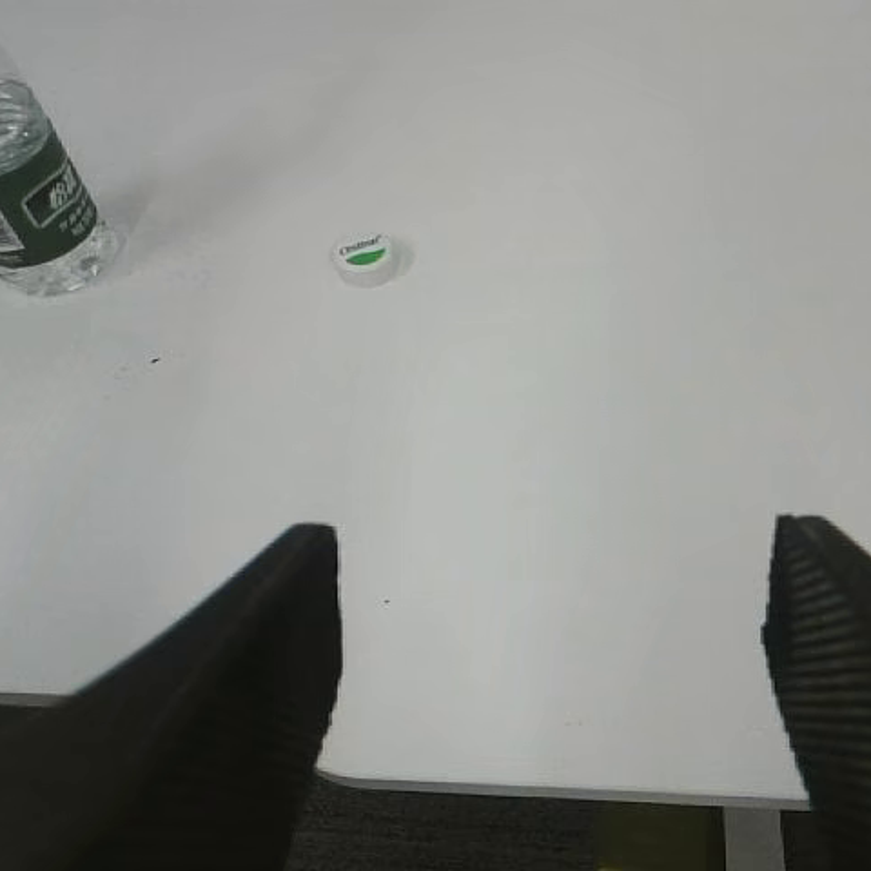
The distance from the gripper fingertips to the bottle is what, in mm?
approx. 401 mm
